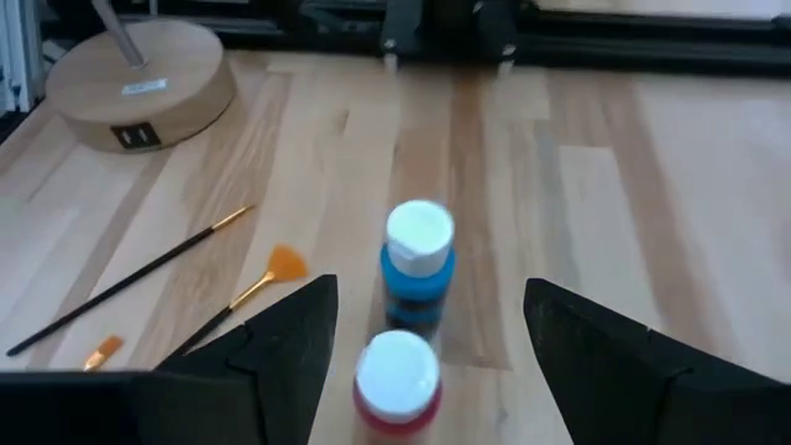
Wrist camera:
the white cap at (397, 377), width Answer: 0.026 m.
